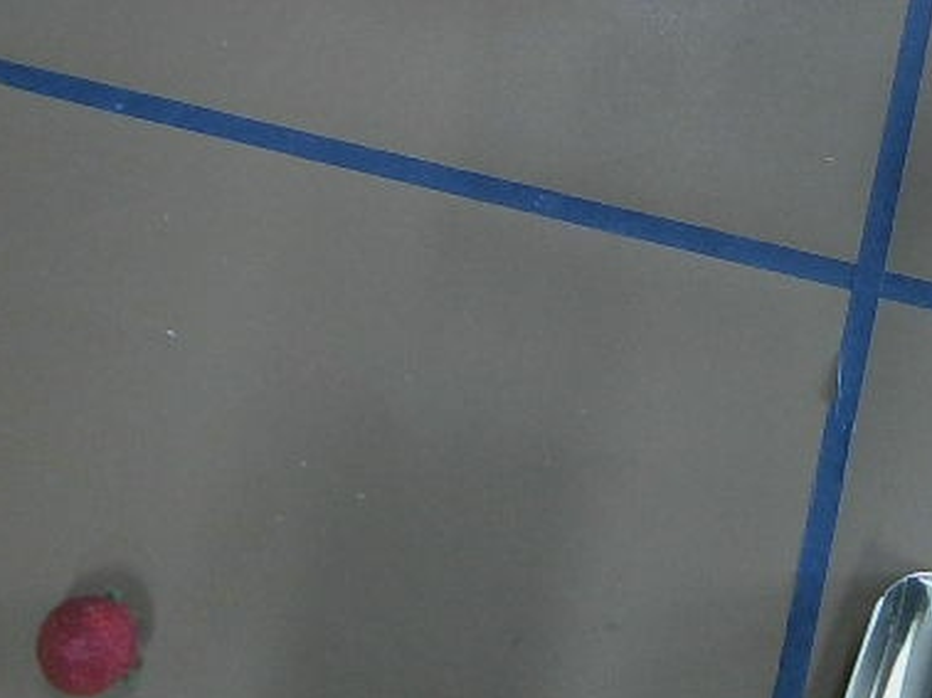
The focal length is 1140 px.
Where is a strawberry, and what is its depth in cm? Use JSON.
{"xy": [87, 642], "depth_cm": 36.6}
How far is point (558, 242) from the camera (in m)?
0.421
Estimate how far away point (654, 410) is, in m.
0.407
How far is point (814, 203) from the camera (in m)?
0.424
